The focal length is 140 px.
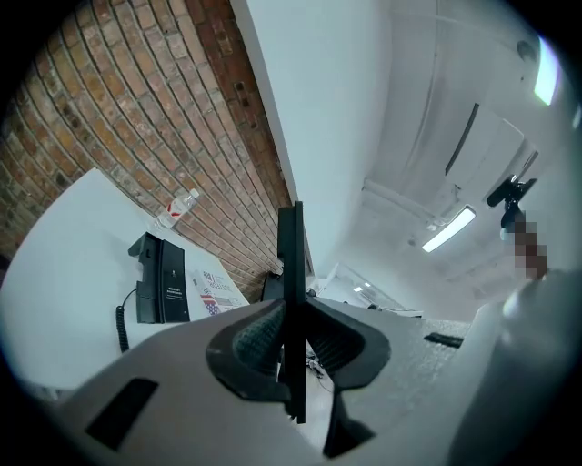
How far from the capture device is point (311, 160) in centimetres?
82.2

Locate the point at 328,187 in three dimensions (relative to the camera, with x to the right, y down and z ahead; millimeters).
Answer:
(339, -413, 1196)

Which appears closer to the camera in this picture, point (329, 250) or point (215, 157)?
point (215, 157)

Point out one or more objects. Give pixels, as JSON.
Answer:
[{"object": "coiled cord", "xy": [121, 327]}]

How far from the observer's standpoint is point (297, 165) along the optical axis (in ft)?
2.495

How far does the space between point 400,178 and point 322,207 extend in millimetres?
1653

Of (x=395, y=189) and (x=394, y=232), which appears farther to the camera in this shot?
(x=394, y=232)

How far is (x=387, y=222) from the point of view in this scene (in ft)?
8.411

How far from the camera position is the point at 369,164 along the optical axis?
1774 millimetres

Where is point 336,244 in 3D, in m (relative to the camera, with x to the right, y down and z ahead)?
(1.010, 0.268, 2.964)

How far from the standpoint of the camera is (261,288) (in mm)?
1679

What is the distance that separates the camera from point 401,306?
2779 mm

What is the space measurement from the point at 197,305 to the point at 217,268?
422 millimetres

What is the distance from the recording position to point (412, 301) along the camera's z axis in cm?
269.9

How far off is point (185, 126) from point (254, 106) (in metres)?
0.325

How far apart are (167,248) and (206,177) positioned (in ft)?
1.411

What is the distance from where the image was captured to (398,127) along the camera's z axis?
4.239 ft

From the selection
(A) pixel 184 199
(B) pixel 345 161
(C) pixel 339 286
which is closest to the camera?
(A) pixel 184 199
